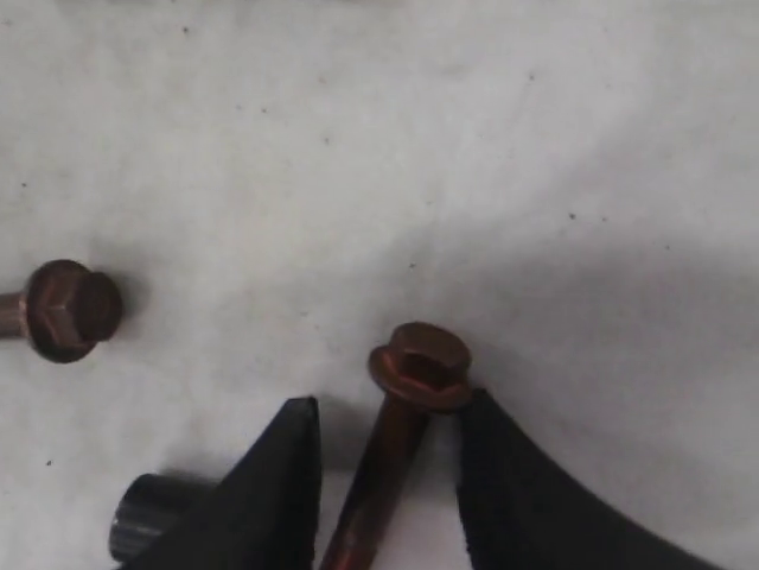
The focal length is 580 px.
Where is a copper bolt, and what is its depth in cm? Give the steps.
Pixel: (67, 309)
Opposite edges: (39, 354), (80, 264)
Apparent size = sqrt((80 - 39)^2 + (354 - 264)^2) = 99 px
Real size: about 1.8 cm
Distance from the camera = focal length * real size / apparent size = 580 * 1.8 / 99 = 10.5 cm
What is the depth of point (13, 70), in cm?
11.3
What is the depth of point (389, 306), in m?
0.114
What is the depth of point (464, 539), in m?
0.100
